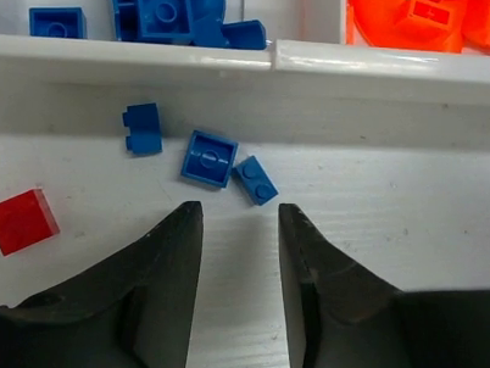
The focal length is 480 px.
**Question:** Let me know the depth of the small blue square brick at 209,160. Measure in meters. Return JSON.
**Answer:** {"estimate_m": 0.158}

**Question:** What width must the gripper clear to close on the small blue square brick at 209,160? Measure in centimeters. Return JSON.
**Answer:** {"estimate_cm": 1.5}

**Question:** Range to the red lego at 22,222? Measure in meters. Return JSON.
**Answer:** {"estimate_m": 0.146}

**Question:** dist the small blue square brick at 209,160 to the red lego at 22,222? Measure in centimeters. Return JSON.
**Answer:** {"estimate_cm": 6.1}

